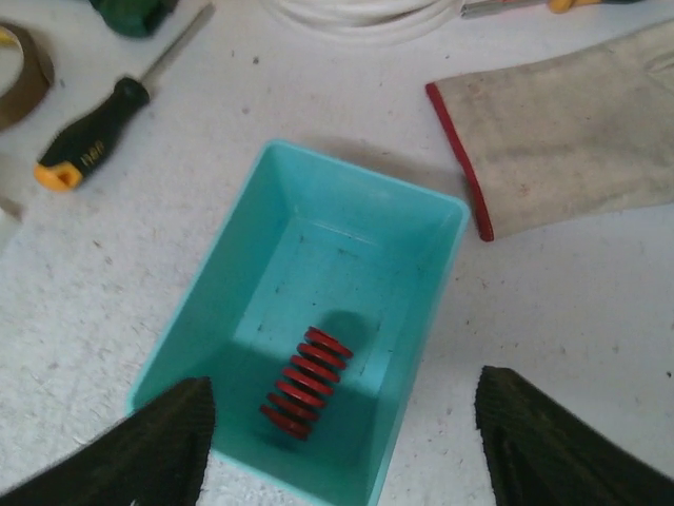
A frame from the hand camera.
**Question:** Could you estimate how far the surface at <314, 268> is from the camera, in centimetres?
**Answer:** About 25.7 centimetres.

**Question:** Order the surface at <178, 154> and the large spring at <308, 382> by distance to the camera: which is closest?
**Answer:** The large spring at <308, 382>.

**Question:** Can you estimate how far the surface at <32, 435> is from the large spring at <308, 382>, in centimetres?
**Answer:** About 16.0 centimetres.

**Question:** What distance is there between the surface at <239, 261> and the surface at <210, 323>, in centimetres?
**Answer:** About 3.5 centimetres.

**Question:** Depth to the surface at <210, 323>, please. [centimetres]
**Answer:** About 20.9 centimetres.

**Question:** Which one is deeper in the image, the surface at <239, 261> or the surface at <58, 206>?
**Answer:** The surface at <58, 206>.

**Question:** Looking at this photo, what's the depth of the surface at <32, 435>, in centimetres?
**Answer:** About 22.5 centimetres.

